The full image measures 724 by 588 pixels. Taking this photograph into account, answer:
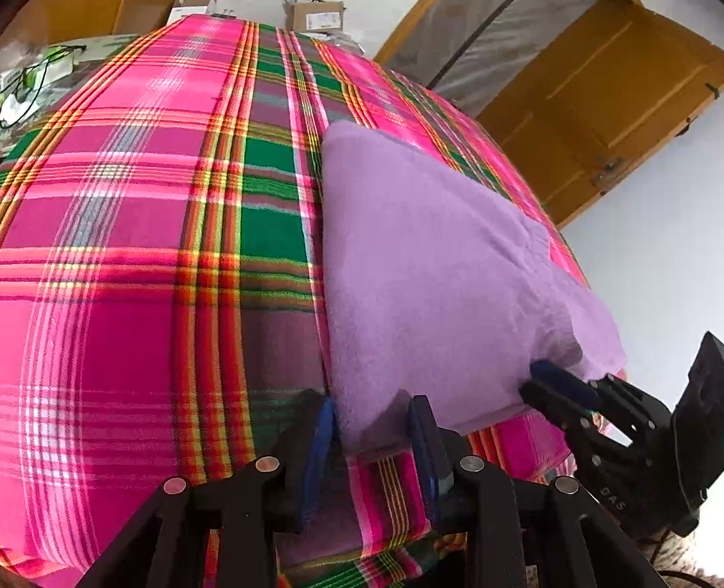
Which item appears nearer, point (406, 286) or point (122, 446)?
point (122, 446)

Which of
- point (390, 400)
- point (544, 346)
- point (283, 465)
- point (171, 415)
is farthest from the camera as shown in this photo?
point (544, 346)

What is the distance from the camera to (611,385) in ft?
0.58

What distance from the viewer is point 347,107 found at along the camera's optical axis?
0.32m

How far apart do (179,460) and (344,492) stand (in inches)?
2.67

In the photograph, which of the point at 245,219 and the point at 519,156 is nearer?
the point at 245,219

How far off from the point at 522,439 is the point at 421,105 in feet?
1.83

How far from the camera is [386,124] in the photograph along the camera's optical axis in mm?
344

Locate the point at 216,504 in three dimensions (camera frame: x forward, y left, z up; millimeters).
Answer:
(59, 37, -51)

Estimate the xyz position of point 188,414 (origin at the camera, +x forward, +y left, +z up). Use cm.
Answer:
(10.0, 6.7, -4.4)

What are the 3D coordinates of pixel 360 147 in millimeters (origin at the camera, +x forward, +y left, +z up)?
(192, 1, 97)

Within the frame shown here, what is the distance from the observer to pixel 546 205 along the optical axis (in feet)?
3.92

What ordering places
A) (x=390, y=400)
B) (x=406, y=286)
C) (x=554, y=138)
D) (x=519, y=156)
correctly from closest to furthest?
(x=390, y=400)
(x=406, y=286)
(x=554, y=138)
(x=519, y=156)

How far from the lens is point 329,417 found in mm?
107

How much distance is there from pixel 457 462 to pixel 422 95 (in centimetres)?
68.8

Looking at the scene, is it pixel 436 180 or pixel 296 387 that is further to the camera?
pixel 436 180

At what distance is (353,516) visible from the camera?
0.11 m

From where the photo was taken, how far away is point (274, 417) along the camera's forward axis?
0.12m

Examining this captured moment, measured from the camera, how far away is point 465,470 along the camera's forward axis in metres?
0.07

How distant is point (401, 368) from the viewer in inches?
5.25

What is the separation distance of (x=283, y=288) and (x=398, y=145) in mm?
139

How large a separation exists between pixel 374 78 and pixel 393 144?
1.237ft

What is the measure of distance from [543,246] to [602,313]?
251 millimetres
